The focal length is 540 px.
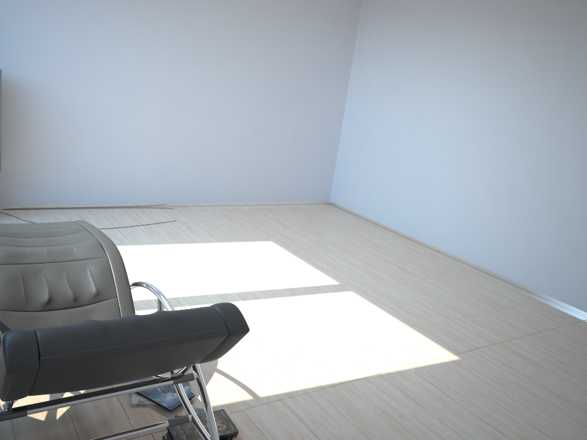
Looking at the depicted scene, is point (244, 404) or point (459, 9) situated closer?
point (244, 404)

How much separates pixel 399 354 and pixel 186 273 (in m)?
1.94

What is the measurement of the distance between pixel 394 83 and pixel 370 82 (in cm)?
46

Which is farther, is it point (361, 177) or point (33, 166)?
point (361, 177)

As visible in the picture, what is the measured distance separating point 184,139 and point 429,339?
387cm

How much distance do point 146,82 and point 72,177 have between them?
52.5 inches

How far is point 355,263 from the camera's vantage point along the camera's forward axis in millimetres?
5515

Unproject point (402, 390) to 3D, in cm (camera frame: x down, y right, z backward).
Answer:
(104, 67, -330)

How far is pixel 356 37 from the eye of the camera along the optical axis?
744 centimetres

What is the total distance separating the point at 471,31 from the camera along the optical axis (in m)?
5.90

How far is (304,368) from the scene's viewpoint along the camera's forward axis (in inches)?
133

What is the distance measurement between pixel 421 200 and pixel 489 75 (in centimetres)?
163

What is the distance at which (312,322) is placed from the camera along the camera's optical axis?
4050mm

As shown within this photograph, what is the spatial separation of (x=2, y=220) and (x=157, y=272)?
1.90m

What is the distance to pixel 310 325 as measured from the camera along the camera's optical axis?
13.1ft

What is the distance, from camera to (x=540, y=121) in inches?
207

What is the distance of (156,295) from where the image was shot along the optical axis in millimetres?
2572

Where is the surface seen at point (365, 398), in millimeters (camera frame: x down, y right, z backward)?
(1048, 425, -3158)

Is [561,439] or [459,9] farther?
[459,9]

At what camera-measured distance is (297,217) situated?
6.99m

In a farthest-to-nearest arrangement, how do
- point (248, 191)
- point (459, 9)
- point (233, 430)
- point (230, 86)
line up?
point (248, 191), point (230, 86), point (459, 9), point (233, 430)

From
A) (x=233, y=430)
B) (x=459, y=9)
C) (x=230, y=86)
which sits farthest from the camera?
(x=230, y=86)

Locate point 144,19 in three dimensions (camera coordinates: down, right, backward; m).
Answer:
(-2.18, -1.62, -5.84)
